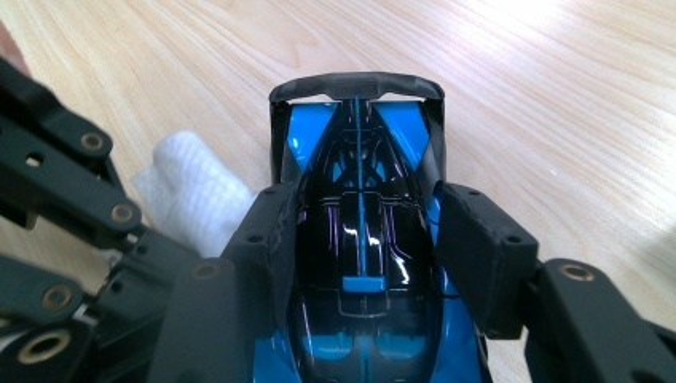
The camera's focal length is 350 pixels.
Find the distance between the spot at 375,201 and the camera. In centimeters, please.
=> 10.7 centimeters.
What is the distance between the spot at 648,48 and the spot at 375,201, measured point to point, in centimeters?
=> I get 20.7 centimeters.
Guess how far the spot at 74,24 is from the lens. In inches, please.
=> Somewhere near 9.0 inches.
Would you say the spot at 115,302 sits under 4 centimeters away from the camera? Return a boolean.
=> false
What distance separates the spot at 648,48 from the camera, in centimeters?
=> The depth is 19.7 centimeters.
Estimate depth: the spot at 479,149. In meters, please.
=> Depth: 0.161 meters.
